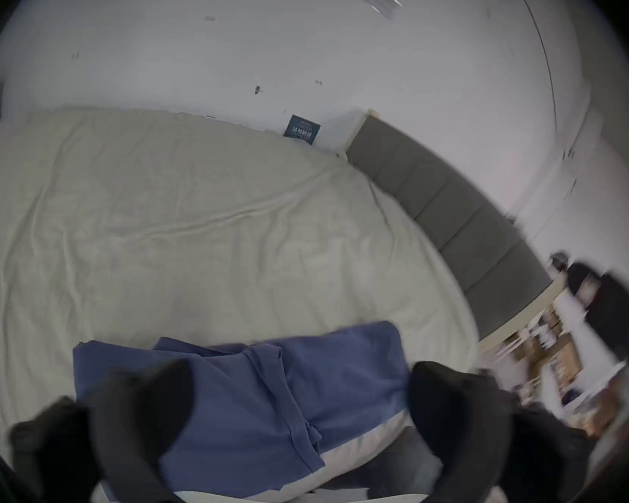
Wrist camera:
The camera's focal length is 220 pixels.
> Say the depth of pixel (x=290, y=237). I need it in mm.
Approximately 406 mm
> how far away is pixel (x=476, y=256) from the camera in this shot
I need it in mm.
Approximately 552 mm
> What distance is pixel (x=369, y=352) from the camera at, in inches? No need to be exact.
Approximately 12 in
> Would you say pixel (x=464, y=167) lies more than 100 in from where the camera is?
No
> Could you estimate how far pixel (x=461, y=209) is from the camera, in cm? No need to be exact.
Approximately 61 cm
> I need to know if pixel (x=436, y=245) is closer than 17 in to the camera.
No
